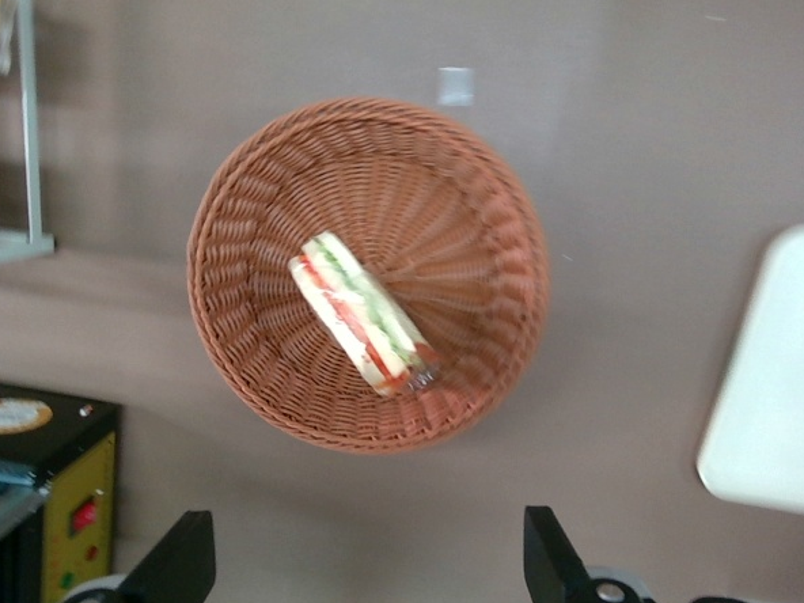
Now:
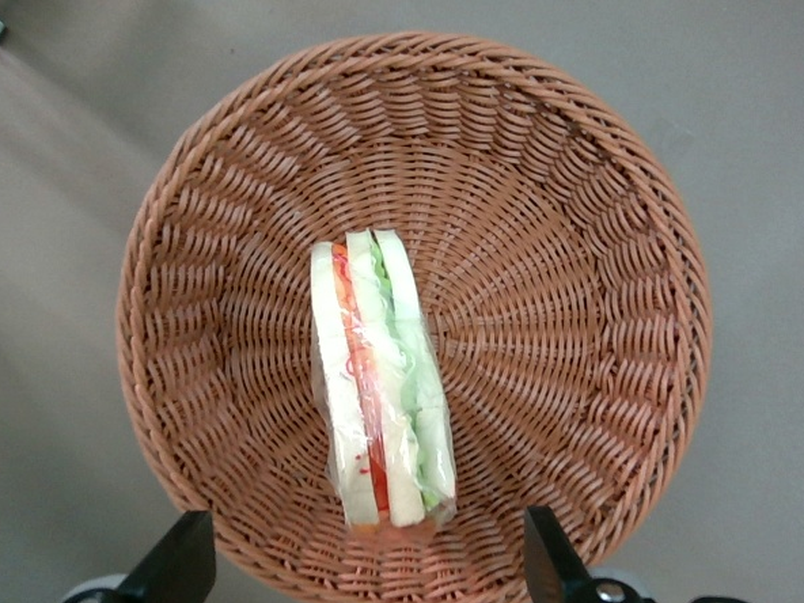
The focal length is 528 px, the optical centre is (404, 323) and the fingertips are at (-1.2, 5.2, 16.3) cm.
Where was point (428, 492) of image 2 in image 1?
[402, 354]
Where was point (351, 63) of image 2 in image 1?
[294, 128]
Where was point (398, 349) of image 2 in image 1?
[358, 295]
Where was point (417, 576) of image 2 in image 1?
[447, 408]
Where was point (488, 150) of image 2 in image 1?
[393, 153]
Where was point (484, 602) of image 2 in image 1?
[487, 400]
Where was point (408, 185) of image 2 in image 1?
[347, 185]
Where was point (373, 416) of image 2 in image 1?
[360, 334]
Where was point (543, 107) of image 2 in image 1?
[416, 130]
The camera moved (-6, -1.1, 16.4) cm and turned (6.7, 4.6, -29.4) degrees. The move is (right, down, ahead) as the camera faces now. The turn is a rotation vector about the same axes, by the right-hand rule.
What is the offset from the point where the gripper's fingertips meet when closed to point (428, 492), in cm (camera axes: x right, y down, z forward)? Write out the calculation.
Match in image 1: (402, 354)
Lens distortion: small
Without the rotation = (402, 354) rotated by (-6.7, -4.6, 29.4) degrees = (330, 398)
Parallax in x = 330 − 428 = -98 px
Pixels from centre = 330 − 404 = -74 px
Depth = (focal length × move right − pixels from centre × move ahead) / parallax = (528 × (-6) − (-74) × 16.4) / (-98) = (-3168 − (-1213.6)) / (-98) = -1954.4 / (-98) = 19.9 cm
Right of the camera = (x − centre x) × depth / focal length = (428 − 404) × 19.9 / 528 = 0.9 cm
Down from the camera = (y − centre y) × depth / focal length = (492 − 323) × 19.9 / 528 = 6.4 cm
Offset = (right, down, depth) − fingertips = (0.9, 6.4, 19.9) − (-1.2, 5.2, 16.3) = (2.1, 1.2, 3.6) cm
Between the fingers? no
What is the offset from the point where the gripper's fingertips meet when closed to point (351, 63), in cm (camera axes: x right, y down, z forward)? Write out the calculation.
Match in image 1: (294, 128)
Lens distortion: small
Without the rotation = (294, 128) rotated by (-6.7, -4.6, 29.4) degrees = (349, 153)
Parallax in y = 153 − 63 = 90 px
Pixels from centre = 153 − 323 = -170 px
Depth = (focal length × move down − pixels from centre × move ahead) / parallax = (528 × (-1.1) − (-170) × 16.4) / 90 = (-580.8 − (-2788)) / 90 = 2207.2 / 90 = 24.5 cm
Right of the camera = (x − centre x) × depth / focal length = (351 − 404) × 24.5 / 528 = -2.5 cm
Down from the camera = (y − centre y) × depth / focal length = (63 − 323) × 24.5 / 528 = -12.1 cm
Offset = (right, down, depth) − fingertips = (-2.5, -12.1, 24.5) − (-1.2, 5.2, 16.3) = (-1.3, -17.3, 8.2) cm
Between the fingers? no
